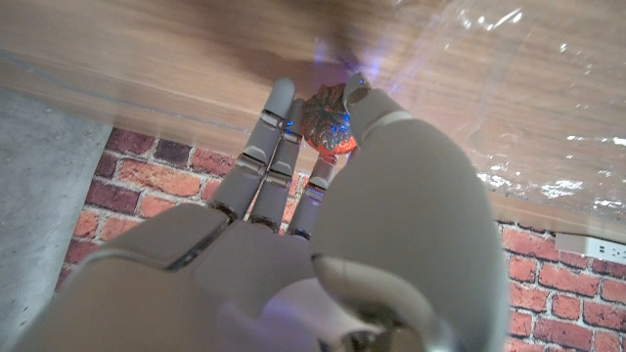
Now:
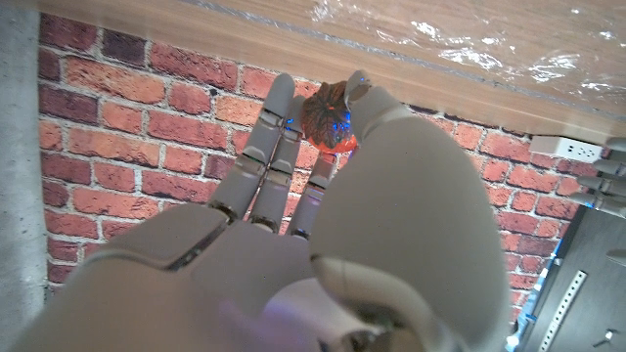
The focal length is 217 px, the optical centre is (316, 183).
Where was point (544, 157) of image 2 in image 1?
[574, 256]
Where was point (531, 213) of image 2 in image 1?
[580, 322]
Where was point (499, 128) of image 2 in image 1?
[514, 224]
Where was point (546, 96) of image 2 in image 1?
[560, 205]
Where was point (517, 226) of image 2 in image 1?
[567, 338]
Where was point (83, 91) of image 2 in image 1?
[130, 186]
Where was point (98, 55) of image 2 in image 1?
[150, 157]
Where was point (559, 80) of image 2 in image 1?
[570, 197]
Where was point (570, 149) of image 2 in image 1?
[601, 249]
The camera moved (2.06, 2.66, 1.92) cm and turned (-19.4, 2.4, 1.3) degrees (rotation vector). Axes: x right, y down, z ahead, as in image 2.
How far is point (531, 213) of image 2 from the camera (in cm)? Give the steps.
Match in image 1: (580, 322)
Lens distortion: small, but non-square pixels can throw off triangulation
Estimated depth ~ 71.9 cm
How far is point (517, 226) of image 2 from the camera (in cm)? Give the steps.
Match in image 1: (567, 338)
Lens distortion: small, but non-square pixels can throw off triangulation
Estimated depth ~ 72.5 cm
